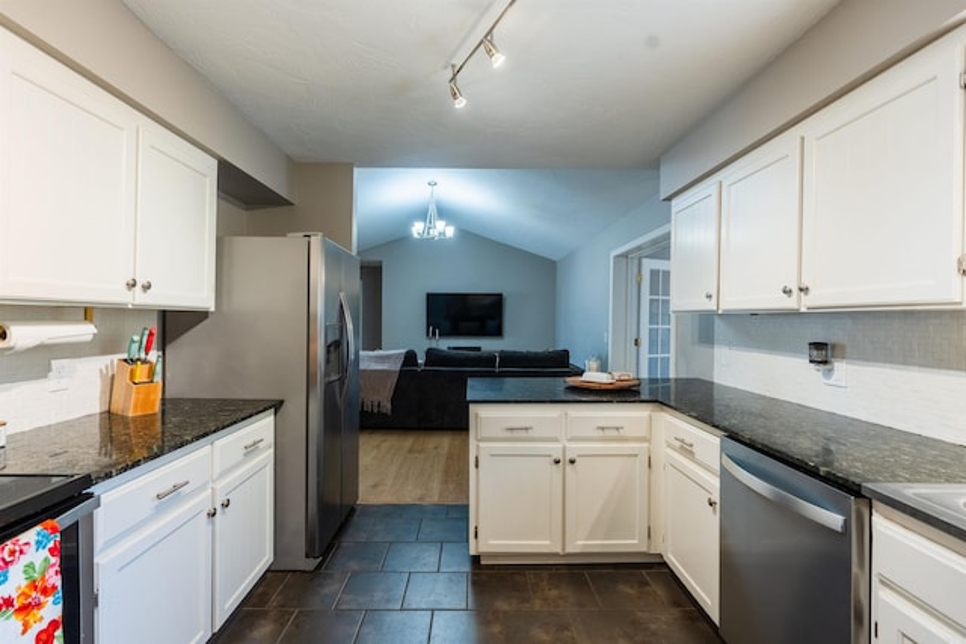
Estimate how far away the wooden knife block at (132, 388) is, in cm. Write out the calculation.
Endpoints: (137, 360), (137, 416)
True size ~ 21.9 cm
Apparent size = 416 - 360 = 56 px
Focal length ~ 500 px
Distance from the camera = focal length * true size / apparent size = 500 * 21.9 / 56 = 195.5 cm
